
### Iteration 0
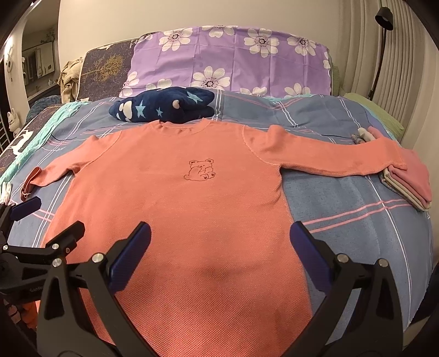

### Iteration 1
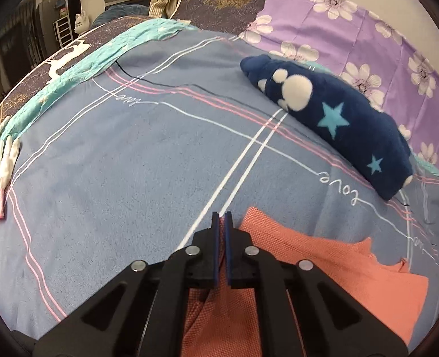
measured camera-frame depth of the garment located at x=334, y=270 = 11 centimeters.
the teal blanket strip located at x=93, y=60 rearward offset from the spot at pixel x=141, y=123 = 9 centimeters.
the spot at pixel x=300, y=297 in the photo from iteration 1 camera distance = 5 centimeters.
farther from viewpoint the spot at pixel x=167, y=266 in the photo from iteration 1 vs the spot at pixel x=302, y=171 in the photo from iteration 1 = The spot at pixel x=302, y=171 in the photo from iteration 1.
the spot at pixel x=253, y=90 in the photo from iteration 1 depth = 32 centimeters.
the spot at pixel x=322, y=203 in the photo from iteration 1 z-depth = 16 centimeters.
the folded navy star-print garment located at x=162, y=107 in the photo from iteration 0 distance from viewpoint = 41 centimeters.
